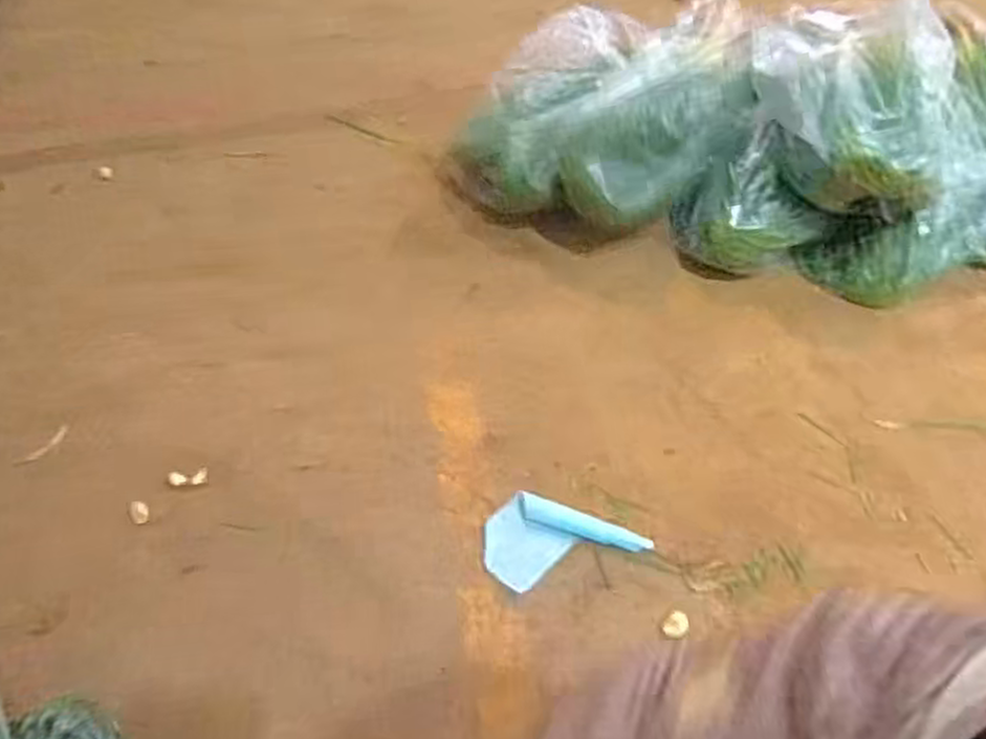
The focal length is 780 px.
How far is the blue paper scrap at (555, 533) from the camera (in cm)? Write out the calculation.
Opposite edges: (500, 584), (645, 537)
Actual span ≈ 15.0 cm
Span in pixels = sqrt((645 - 500)^2 + (584 - 537)^2) = 152 px
Depth = focal length * actual span / span in pixels = 780 * 15.0 / 152 = 77.0 cm
